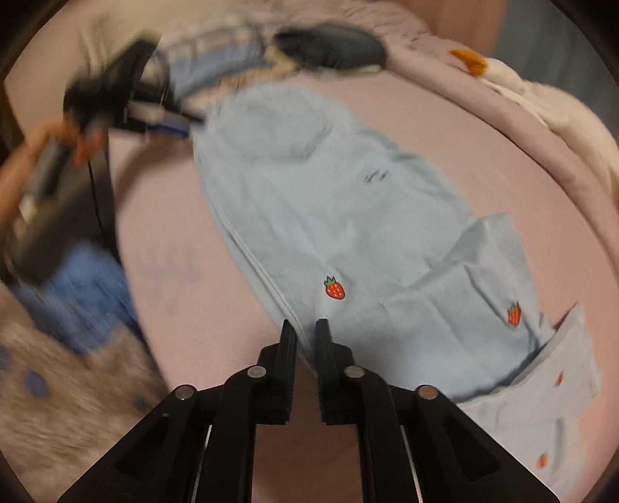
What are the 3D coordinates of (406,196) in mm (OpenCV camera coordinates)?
(85, -61, 193)

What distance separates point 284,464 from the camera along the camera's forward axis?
9.9 cm

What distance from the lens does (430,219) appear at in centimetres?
18.2

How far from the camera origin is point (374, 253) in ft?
0.543

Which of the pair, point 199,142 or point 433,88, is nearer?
point 199,142

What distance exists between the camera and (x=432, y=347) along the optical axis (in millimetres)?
132

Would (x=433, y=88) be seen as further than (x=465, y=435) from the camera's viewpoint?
Yes

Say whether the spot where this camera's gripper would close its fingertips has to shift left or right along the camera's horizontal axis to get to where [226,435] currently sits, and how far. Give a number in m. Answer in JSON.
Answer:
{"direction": "left", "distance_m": 0.023}

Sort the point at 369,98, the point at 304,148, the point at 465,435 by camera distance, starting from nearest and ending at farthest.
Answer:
the point at 465,435
the point at 304,148
the point at 369,98

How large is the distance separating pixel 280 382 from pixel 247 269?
99 millimetres

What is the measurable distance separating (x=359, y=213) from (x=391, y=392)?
0.143 m

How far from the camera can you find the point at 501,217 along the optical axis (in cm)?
18.3

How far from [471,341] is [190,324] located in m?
0.191

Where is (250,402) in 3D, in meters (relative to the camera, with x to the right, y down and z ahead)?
(-0.018, 0.042, 0.062)

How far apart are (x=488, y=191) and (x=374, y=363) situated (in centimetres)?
23.5

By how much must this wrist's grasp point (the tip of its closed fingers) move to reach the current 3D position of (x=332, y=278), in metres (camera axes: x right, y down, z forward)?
(0.013, -0.028, 0.025)

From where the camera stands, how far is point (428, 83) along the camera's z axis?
36.3 centimetres

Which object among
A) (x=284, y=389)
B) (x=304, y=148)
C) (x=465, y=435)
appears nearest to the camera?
(x=465, y=435)

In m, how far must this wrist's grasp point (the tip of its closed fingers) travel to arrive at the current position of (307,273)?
0.041

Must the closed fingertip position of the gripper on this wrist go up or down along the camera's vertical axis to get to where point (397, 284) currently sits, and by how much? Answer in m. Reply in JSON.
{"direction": "up", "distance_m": 0.024}

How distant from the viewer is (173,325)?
5.46 inches

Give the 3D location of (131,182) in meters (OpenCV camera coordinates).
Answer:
(-0.219, -0.101, 0.218)

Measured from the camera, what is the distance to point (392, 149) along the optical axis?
0.737 feet

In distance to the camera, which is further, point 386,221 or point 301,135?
point 301,135

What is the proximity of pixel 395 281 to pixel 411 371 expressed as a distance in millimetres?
61

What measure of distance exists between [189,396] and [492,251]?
22.4 cm

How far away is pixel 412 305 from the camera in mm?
144
